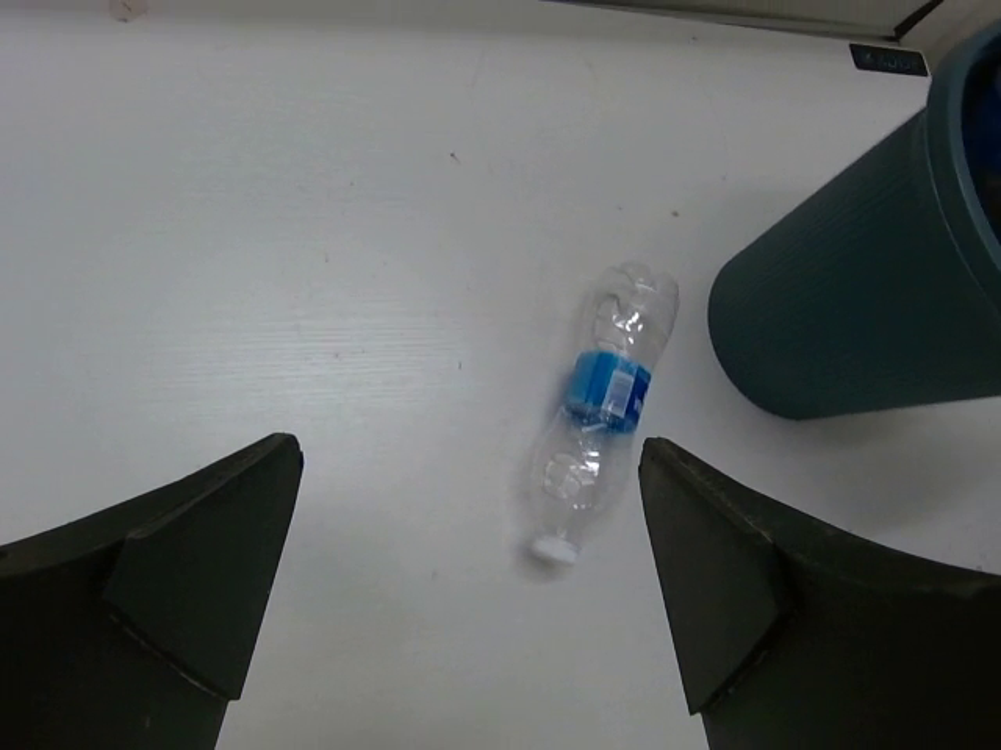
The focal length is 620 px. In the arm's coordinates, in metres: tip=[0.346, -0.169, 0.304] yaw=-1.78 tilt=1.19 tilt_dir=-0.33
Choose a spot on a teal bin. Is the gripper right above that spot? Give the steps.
Teal bin: at (864, 303)
Spot straight below the gripper: (354, 519)
Offset right in the picture ≈ 0.279 m
Offset up in the picture ≈ 0.125 m
Picture right, in the arm's axes = (cos(yaw), sin(yaw)) = (cos(-1.78), sin(-1.78)) = (-0.208, -0.978)
Picture up, in the arm's axes = (-sin(yaw), cos(yaw)) = (0.978, -0.208)
Move = offset right × picture right + offset up × picture up = 0.279 × (-0.208, -0.978) + 0.125 × (0.978, -0.208) = (0.064, -0.299) m
Target = tip + move = (0.346, -0.169) + (0.064, -0.299) = (0.410, -0.468) m
Distance to move = √(0.064² + (-0.299)²) = 0.306 m
Lined up (within 0.02 m)? 0.306 ≥ 0.02, so no
